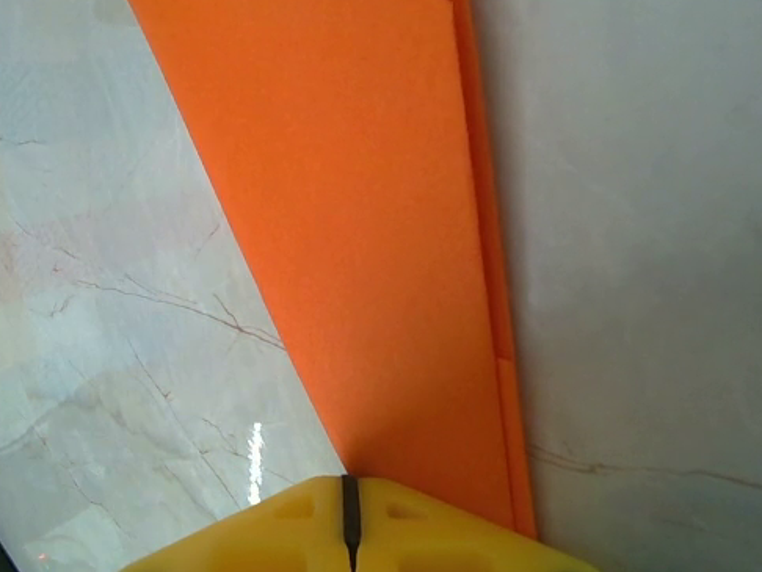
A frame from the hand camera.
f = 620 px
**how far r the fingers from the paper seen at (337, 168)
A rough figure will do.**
5 centimeters.

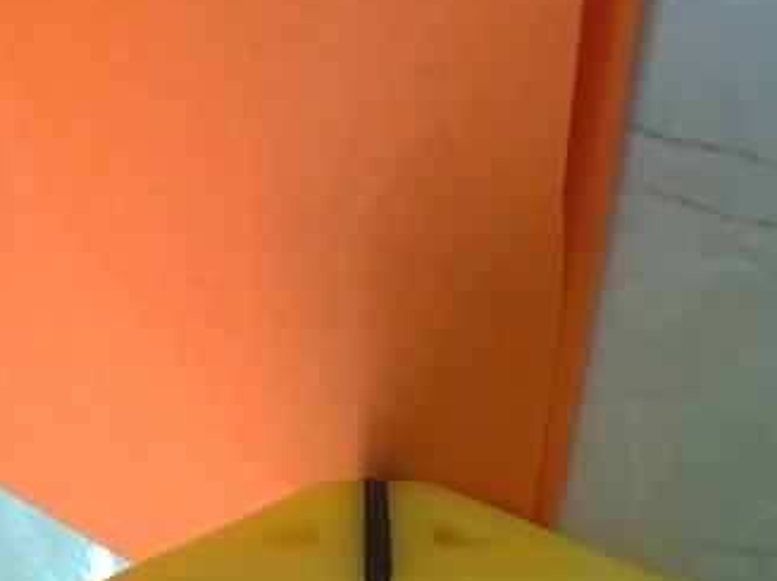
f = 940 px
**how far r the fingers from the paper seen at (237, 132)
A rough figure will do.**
4 centimeters.

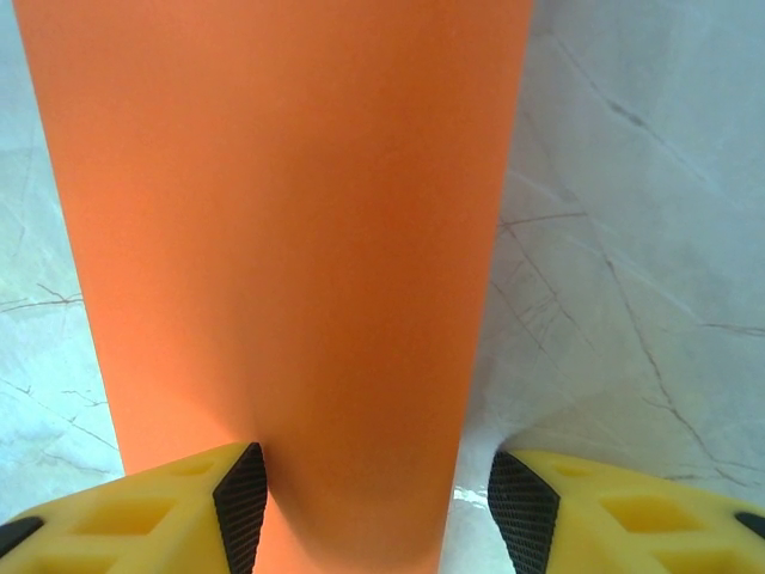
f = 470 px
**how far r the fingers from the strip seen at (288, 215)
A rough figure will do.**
5 centimeters.

